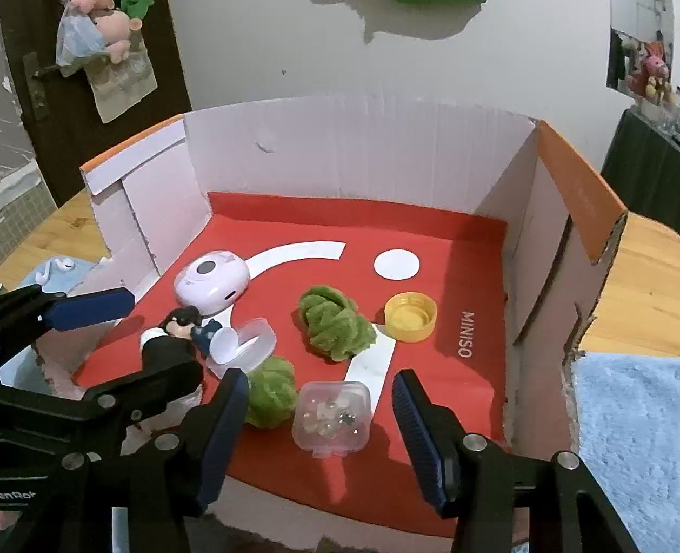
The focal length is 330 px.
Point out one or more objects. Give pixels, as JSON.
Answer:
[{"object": "small clear plastic case", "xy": [332, 417]}, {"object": "blue towel", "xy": [656, 434]}]

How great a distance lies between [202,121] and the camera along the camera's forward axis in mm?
241

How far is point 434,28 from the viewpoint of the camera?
0.867 meters

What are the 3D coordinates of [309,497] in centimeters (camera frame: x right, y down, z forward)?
(-1.1, 9.2, 11.8)

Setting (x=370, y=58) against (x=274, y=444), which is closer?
(x=274, y=444)

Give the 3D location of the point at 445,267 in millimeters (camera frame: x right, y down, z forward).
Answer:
(74, -7, 226)

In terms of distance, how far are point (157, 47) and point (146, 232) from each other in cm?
141.8

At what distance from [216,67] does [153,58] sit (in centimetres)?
29.8

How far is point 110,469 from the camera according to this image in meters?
0.056

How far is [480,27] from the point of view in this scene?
803 mm

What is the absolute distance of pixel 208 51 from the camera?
1.143m

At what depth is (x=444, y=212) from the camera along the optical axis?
0.764 ft

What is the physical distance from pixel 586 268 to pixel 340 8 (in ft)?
4.087

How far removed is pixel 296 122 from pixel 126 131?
4.170ft

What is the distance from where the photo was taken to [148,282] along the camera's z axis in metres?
0.239

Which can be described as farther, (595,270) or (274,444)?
(274,444)

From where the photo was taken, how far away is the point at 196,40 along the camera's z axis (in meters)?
1.111

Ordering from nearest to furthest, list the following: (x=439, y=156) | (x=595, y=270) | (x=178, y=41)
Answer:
(x=595, y=270), (x=439, y=156), (x=178, y=41)
